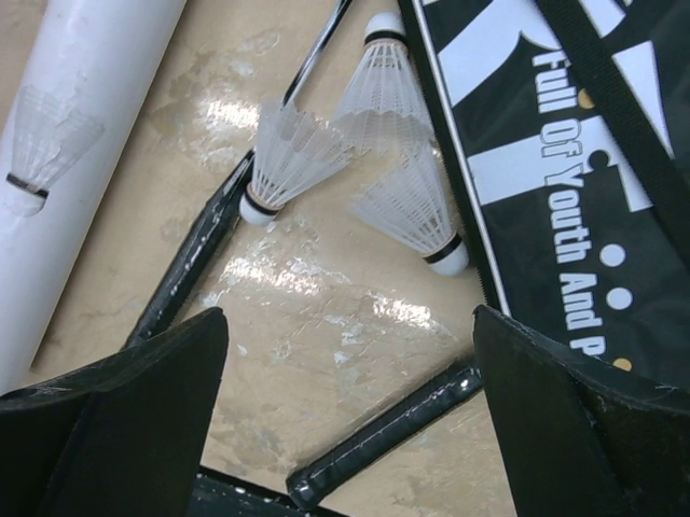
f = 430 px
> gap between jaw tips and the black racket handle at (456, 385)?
6 in
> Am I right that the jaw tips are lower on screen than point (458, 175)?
yes
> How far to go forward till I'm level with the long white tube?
7 in
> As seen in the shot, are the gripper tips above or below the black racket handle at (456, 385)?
above
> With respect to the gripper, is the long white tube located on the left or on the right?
left
